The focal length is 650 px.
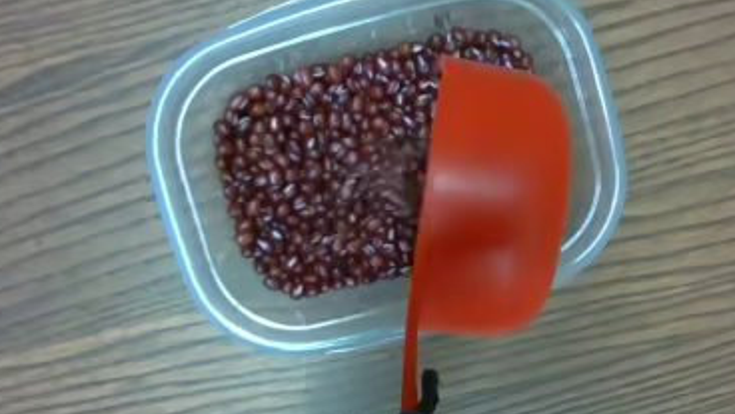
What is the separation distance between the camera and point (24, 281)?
0.302 metres

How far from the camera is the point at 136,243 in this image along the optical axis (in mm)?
300

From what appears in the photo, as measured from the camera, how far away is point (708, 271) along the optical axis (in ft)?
0.964

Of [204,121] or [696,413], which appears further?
[696,413]

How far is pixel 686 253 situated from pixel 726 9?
0.115m

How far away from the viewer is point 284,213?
26.2 centimetres

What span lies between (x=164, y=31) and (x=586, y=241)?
20.2cm

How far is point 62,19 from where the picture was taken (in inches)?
11.72

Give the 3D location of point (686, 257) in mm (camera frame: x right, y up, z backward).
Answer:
(152, -24, -294)

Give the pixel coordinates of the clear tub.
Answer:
(180,109)

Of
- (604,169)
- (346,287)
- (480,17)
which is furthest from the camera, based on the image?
(346,287)

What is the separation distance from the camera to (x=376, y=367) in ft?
0.980

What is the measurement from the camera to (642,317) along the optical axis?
11.63 inches

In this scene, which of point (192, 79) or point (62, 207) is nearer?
point (192, 79)

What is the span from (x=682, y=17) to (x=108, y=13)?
0.843 feet

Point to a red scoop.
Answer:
(490, 201)

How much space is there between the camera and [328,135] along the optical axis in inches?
10.33

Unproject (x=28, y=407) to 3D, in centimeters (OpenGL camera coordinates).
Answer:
(-15.3, -9.1, -30.4)

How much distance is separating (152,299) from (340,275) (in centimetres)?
9.4
